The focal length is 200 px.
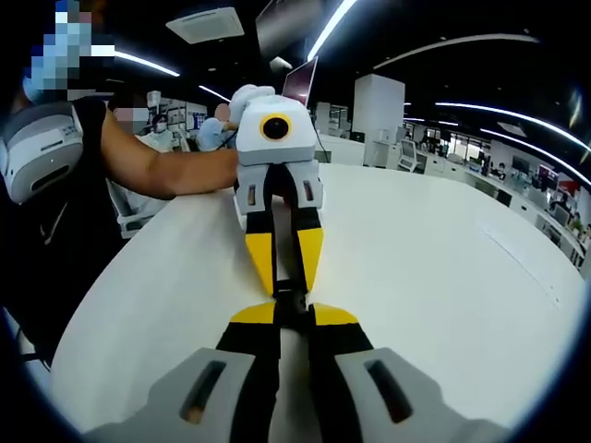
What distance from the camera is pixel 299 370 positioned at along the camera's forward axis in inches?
3.38

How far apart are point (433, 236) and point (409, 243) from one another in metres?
0.06

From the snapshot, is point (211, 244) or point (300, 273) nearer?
point (300, 273)

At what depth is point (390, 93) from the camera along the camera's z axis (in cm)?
358.3

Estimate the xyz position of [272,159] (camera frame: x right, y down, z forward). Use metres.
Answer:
(-0.020, -0.056, 0.172)

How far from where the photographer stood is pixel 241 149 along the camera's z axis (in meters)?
0.16

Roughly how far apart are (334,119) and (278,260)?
238.57 inches

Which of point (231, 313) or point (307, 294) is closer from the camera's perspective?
point (231, 313)

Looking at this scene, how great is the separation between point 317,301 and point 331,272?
3.6 centimetres

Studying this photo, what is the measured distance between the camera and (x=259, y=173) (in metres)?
0.18

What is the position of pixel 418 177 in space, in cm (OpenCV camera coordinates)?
(44.8, -15.2, 58.7)

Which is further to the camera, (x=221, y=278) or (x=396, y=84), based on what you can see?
(x=396, y=84)

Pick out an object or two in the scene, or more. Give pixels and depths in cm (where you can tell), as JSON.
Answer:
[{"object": "laptop", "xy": [301, 81], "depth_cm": 65.5}, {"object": "buckle", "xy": [292, 303], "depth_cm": 12.6}, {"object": "seated person", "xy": [141, 122]}]

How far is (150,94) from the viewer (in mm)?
3066

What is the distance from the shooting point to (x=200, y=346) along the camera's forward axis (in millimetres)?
93

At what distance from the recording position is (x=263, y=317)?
0.09 m

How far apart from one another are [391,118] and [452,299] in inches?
196.93

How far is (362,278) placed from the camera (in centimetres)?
15.8
